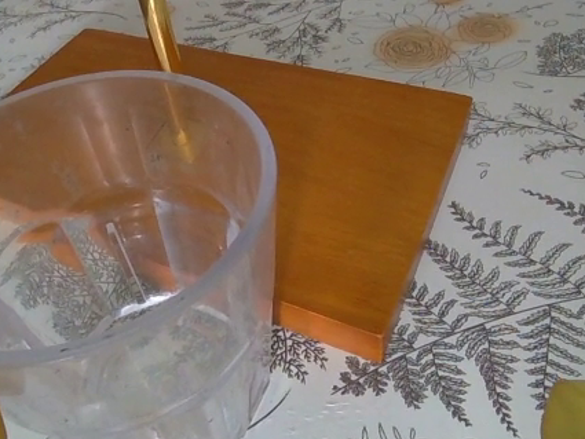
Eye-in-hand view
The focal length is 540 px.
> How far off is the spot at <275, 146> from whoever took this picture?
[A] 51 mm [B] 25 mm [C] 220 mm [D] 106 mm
C
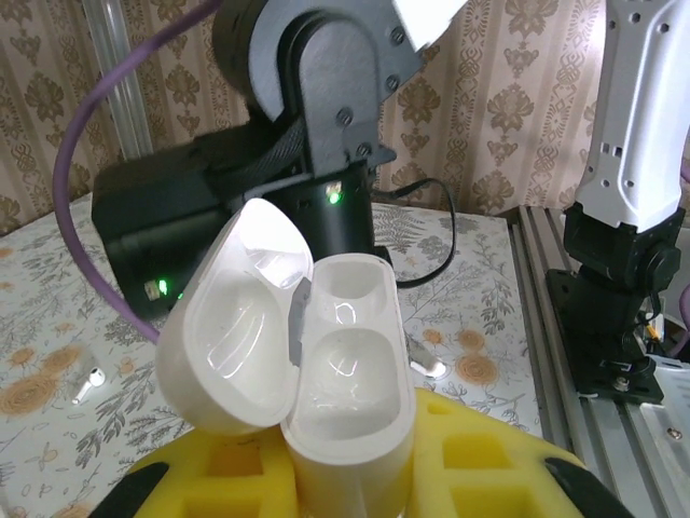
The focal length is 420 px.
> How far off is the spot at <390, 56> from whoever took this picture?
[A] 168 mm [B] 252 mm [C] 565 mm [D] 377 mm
A
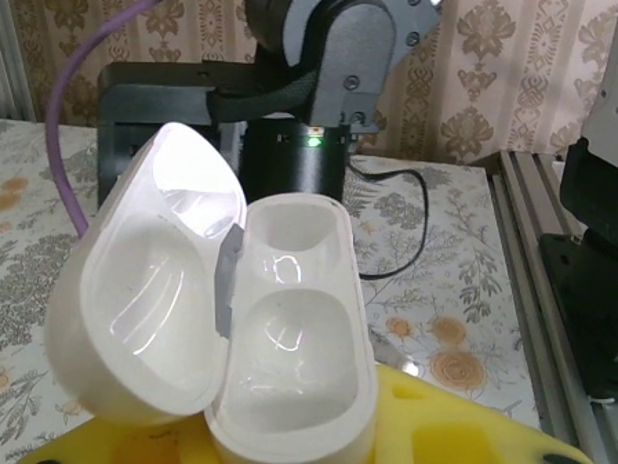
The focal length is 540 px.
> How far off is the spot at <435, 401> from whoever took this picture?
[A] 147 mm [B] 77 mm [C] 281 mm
B
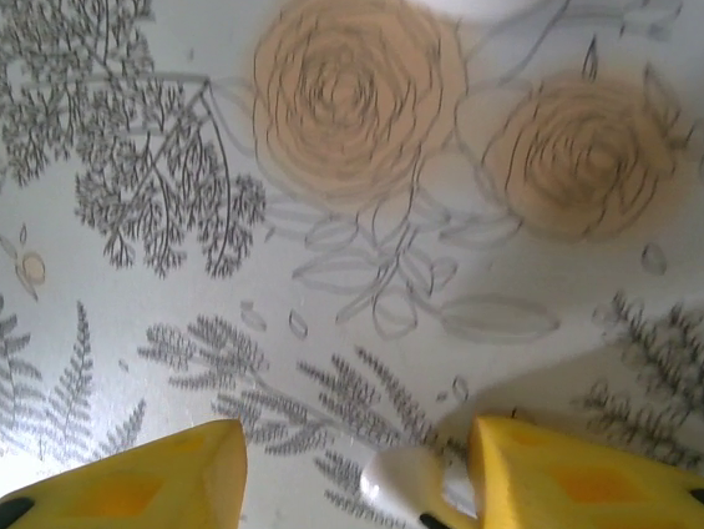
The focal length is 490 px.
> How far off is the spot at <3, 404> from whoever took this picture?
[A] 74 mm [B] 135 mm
B
